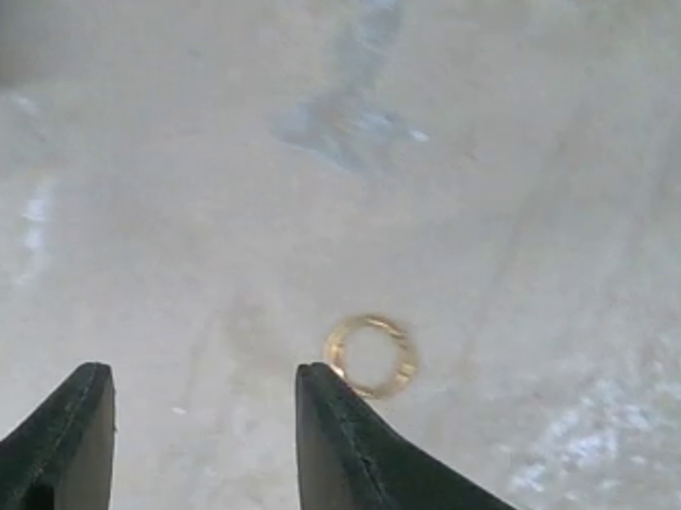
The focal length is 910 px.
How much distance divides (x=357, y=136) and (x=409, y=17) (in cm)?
3.1

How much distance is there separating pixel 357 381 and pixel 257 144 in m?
0.068

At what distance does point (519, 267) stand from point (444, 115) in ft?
0.143

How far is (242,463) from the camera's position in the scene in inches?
9.61

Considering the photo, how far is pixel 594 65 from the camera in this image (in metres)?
0.233

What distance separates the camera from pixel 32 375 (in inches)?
9.31

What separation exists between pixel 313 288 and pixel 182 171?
4.5cm

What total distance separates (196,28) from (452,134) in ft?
0.227

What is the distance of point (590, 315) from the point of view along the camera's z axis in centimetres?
24.3

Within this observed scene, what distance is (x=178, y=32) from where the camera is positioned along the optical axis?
0.736 feet

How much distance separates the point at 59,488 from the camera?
87 millimetres

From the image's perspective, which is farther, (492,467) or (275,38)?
(492,467)

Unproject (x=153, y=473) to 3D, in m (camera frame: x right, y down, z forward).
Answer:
(-0.052, 0.060, 0.243)

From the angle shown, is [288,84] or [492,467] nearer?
[288,84]

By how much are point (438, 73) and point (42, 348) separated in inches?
4.92

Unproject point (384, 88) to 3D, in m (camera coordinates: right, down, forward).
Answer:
(0.010, -0.041, 0.230)

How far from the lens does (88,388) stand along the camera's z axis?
0.123 m

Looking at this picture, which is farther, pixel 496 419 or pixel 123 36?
pixel 496 419

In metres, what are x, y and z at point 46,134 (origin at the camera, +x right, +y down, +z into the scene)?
(-0.076, -0.031, 0.226)

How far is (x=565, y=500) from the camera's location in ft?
0.825

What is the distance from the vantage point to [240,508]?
0.246 metres
